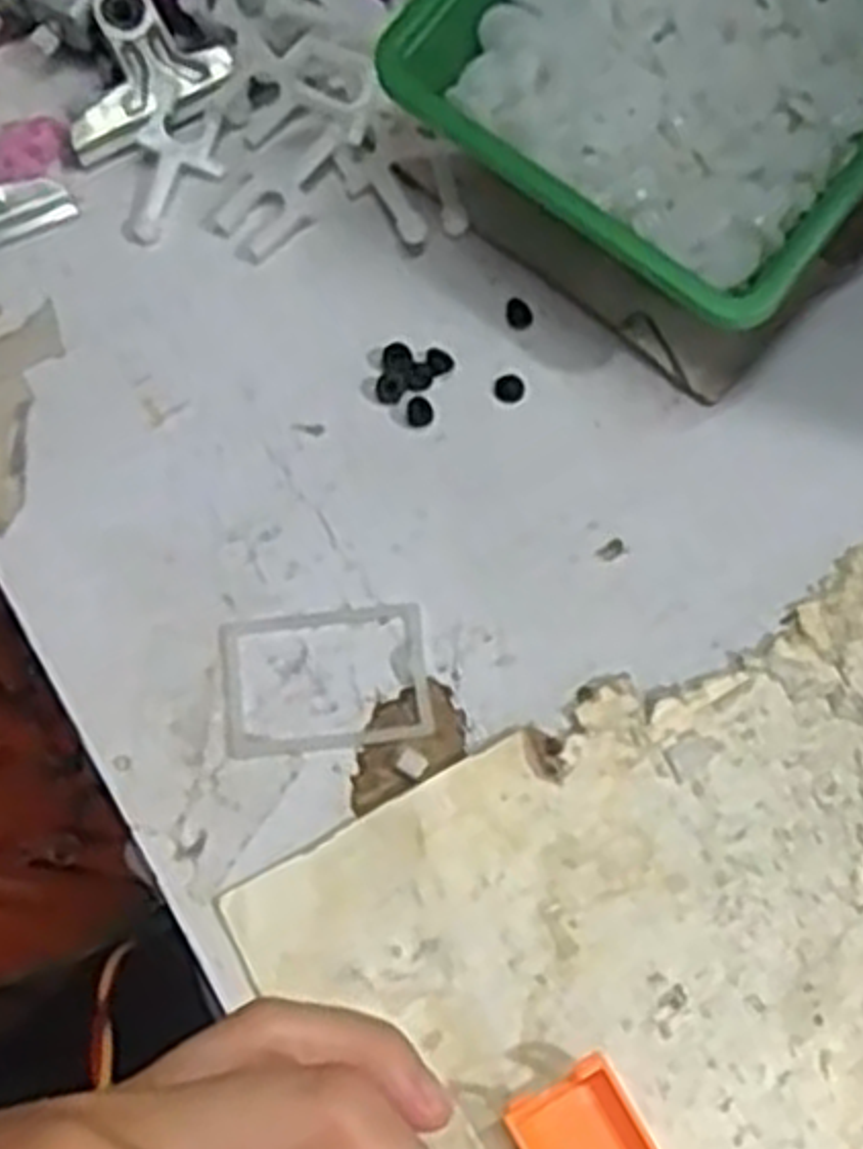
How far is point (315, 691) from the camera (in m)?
0.322
